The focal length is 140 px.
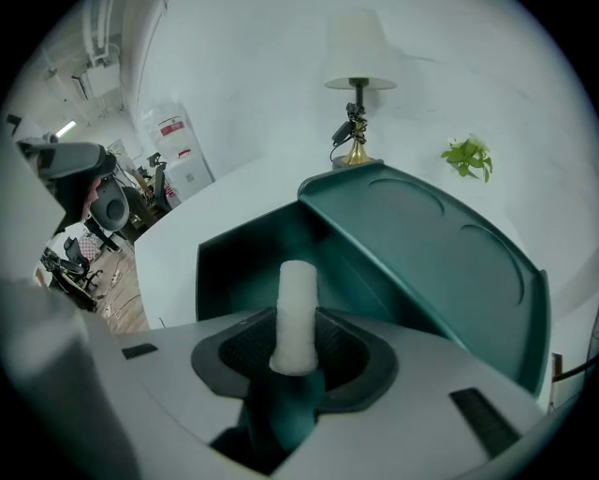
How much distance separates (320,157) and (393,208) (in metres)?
0.432

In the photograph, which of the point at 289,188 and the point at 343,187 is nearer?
the point at 343,187

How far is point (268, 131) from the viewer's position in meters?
0.506

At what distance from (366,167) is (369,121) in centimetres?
29.9

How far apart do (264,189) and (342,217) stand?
28.4cm

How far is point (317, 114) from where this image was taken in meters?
0.371

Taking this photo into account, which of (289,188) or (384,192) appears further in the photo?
(289,188)

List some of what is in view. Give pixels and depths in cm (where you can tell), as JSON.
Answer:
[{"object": "box", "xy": [421, 253]}, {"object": "short white cylinder", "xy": [299, 308], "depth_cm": 9.8}]

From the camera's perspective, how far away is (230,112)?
51.8 centimetres

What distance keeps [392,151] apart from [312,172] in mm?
245

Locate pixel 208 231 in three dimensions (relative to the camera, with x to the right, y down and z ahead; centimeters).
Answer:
(-19.5, -1.4, 27.1)

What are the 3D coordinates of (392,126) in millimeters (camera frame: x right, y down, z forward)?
(250, -301, 284)

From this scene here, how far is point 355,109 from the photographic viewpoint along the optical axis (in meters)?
0.244

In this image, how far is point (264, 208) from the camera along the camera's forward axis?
0.953ft

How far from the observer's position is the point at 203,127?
675 millimetres

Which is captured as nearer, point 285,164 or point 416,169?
point 416,169

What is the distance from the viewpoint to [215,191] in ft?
1.284

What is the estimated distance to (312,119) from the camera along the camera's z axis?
1.282 ft
